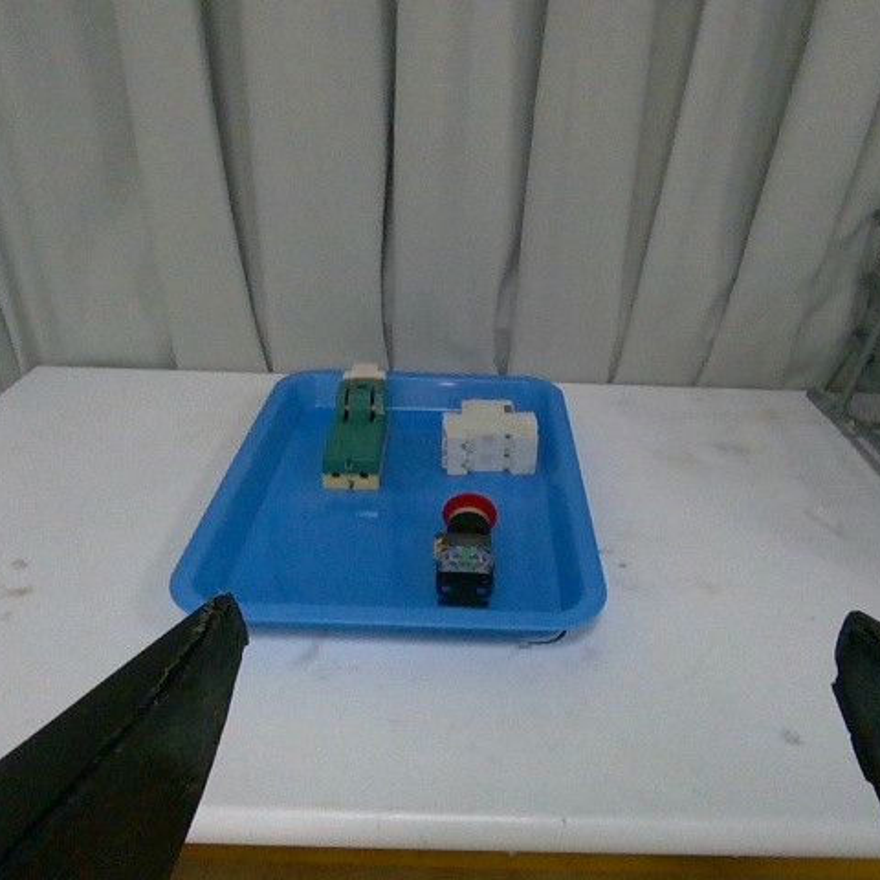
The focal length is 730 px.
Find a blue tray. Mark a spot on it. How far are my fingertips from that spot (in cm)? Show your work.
Where the fingertips would meet: at (525, 605), depth ≈ 10.2 cm
Blue tray: at (312, 558), depth ≈ 50.8 cm
Forward = object depth − fingertip depth = 50.8 − 10.2 = 40.6 cm
Right of the fingertips ≈ -11.2 cm
Down from the fingertips ≈ 5.3 cm
Straight-line distance = √(forward² + right² + down²) = √(40.6² + (-11.2)² + 5.3²) = 42.4 cm
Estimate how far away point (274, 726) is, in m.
0.390
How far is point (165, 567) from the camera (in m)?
0.499
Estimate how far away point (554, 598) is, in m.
0.477
